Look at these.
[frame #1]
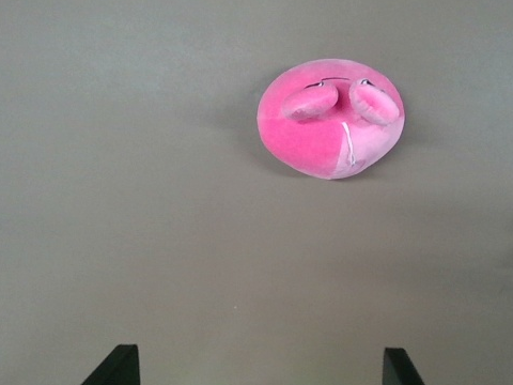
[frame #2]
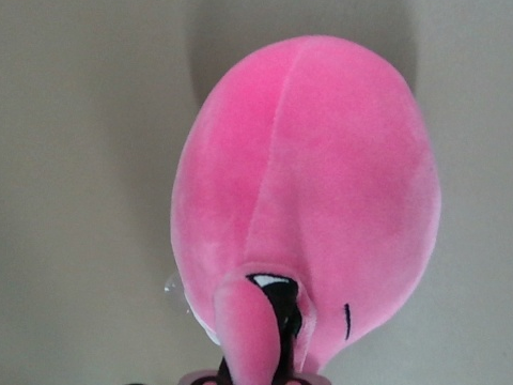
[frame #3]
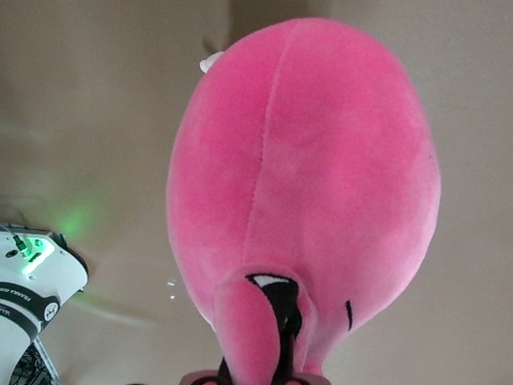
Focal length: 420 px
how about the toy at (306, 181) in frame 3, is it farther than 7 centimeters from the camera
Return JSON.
{"estimate": true}
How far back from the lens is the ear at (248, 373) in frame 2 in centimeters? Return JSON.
{"estimate_cm": 11.7}
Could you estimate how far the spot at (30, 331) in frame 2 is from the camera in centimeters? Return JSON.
{"estimate_cm": 51.3}
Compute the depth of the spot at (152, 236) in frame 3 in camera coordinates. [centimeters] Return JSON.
{"estimate_cm": 77.6}
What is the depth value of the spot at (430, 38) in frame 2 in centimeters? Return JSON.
{"estimate_cm": 25.0}
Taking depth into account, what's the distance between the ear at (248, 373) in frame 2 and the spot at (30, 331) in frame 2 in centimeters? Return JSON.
{"estimate_cm": 49.4}
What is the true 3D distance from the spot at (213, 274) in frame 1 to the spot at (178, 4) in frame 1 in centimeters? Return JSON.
{"estimate_cm": 39.9}
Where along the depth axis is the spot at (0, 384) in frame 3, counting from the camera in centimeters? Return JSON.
{"estimate_cm": 69.9}
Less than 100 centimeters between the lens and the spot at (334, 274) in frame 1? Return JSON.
{"estimate": true}
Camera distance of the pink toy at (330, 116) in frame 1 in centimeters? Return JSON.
{"estimate_cm": 46.0}
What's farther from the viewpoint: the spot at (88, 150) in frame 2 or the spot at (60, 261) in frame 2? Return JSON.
{"estimate": "spot at (60, 261) in frame 2"}
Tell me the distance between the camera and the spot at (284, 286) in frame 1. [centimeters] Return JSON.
{"estimate_cm": 65.2}
